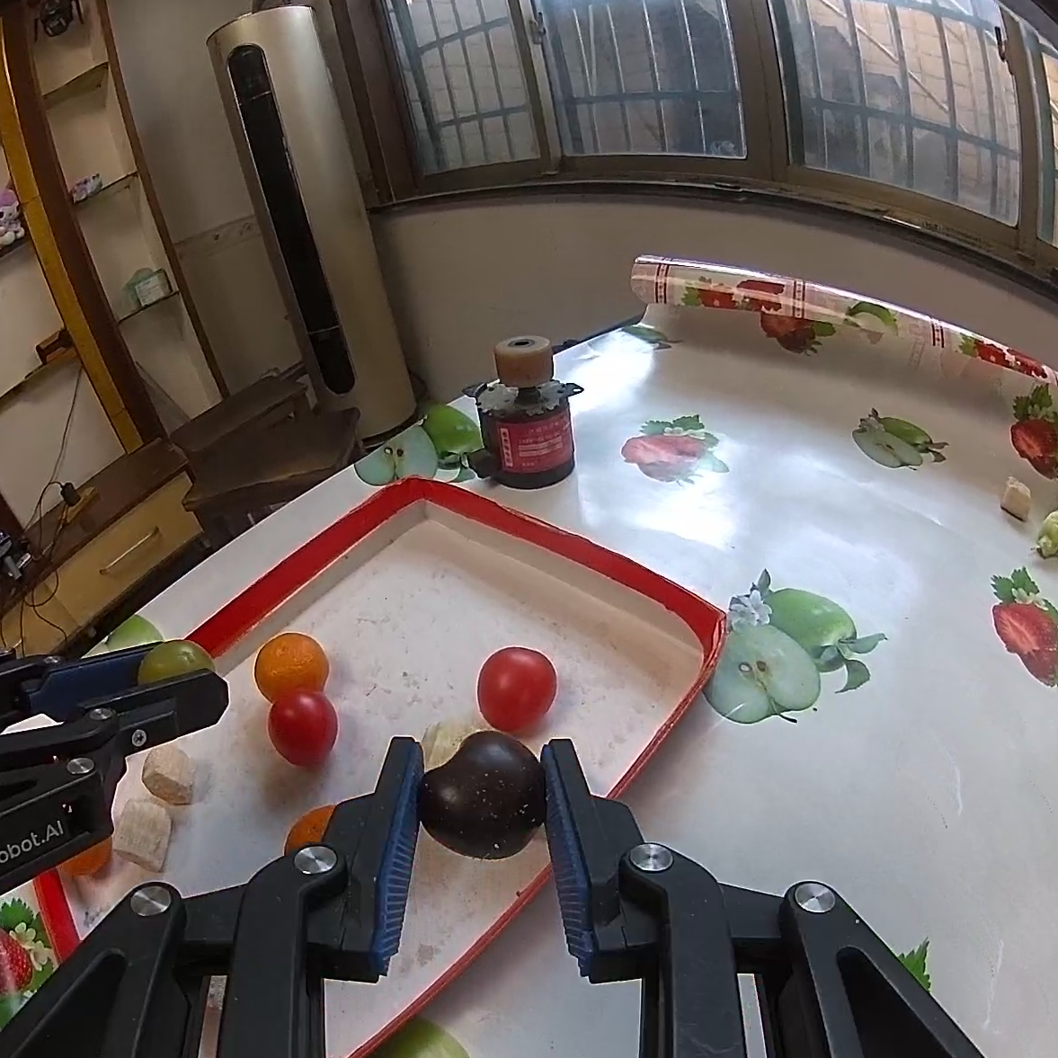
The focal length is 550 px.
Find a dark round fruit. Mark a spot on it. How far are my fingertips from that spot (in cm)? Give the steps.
Where the fingertips would meet: pixel (482, 764), depth ≈ 12.9 cm
Dark round fruit: pixel (484, 795), depth ≈ 10.9 cm
Ahead = object depth - fingertip depth = 10.9 - 12.9 = -2.0 cm
Right of the fingertips ≈ 0.0 cm
Down from the fingertips ≈ 0.1 cm
Total distance = √(ahead² + right² + down²) = √((-2.0)² + 0.0² + 0.1²) = 2.0 cm
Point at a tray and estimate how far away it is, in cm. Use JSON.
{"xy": [680, 605], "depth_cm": 22.8}
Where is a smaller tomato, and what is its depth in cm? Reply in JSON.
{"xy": [302, 726], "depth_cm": 21.4}
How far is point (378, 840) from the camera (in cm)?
8.3
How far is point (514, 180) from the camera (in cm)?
131.5
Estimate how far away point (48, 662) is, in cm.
14.1
